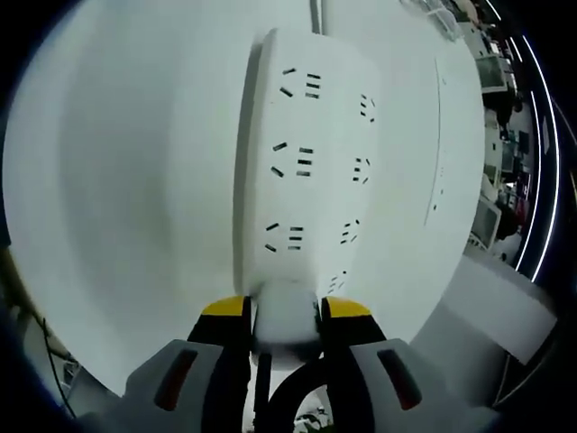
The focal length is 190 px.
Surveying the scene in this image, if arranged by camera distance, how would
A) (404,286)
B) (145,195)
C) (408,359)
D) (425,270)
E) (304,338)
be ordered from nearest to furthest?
(408,359) → (304,338) → (145,195) → (404,286) → (425,270)

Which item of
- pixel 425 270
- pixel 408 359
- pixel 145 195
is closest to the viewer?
pixel 408 359

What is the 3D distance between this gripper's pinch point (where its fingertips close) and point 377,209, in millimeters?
124

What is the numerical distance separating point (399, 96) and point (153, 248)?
282 millimetres

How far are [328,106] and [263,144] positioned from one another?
0.047m

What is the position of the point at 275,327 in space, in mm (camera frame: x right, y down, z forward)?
(-6, 56, 85)

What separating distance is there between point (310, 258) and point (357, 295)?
0.519ft

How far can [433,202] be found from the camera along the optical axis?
253mm

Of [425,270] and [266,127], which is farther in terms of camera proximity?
[425,270]

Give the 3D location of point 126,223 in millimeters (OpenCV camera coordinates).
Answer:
(-116, 5, 100)

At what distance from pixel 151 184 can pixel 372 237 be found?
220mm

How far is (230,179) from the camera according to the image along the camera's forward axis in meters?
0.124

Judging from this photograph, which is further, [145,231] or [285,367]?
[145,231]

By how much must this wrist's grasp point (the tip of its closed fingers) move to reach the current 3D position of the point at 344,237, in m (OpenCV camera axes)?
(0.030, -0.040, 0.006)

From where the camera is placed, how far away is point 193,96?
0.308 ft

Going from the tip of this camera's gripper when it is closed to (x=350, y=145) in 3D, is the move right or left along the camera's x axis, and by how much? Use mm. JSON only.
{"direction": "right", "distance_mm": 29}

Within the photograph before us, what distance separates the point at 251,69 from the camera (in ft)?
0.332

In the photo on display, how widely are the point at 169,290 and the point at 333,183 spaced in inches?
6.01

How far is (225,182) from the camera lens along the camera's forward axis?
0.405 ft

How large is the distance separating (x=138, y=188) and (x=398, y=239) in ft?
0.952

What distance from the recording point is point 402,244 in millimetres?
242

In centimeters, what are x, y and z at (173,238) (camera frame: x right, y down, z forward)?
(-8.3, 1.6, 12.0)

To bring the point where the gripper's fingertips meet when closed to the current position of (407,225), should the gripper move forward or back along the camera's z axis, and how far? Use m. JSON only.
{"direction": "forward", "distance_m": 0.105}

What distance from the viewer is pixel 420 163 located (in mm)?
205

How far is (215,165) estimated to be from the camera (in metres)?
0.117

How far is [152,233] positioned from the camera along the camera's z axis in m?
0.112

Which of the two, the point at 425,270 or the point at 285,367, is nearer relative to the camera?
the point at 285,367
